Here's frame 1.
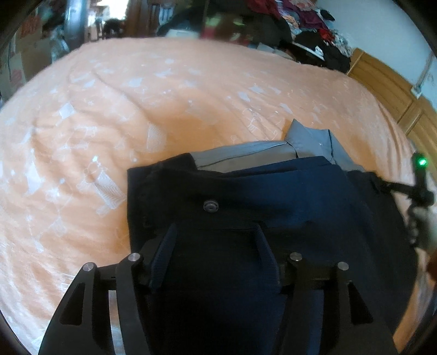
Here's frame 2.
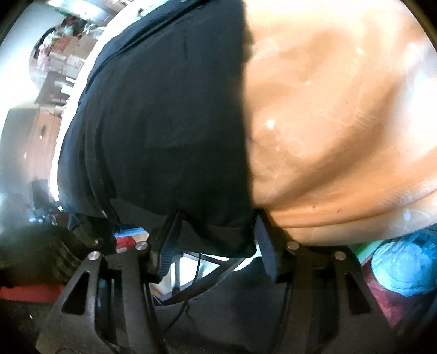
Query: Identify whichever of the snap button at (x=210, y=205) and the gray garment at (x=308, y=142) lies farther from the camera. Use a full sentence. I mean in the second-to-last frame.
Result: Of the snap button at (x=210, y=205) and the gray garment at (x=308, y=142), the camera is farther from the gray garment.
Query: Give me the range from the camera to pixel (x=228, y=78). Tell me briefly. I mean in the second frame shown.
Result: The image puts pixel (x=228, y=78) at a depth of 4.1 inches.
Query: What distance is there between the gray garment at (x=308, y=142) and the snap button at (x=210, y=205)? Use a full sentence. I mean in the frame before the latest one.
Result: The distance from the gray garment at (x=308, y=142) to the snap button at (x=210, y=205) is 7.5 inches.
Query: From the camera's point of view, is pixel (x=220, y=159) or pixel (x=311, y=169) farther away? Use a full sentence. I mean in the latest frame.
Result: Measured from the camera, the farther of pixel (x=311, y=169) and pixel (x=220, y=159) is pixel (x=220, y=159).
